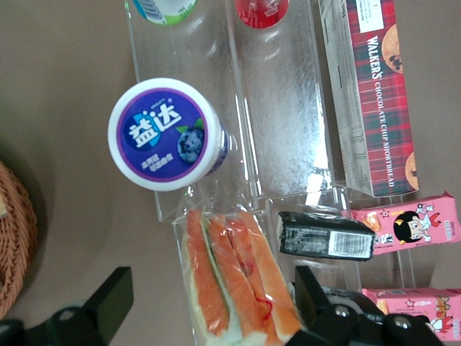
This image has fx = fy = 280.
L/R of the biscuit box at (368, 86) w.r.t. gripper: right
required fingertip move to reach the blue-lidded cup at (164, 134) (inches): left 0.9 / up 2.9 / back 0.6
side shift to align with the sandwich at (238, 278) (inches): right 0.5
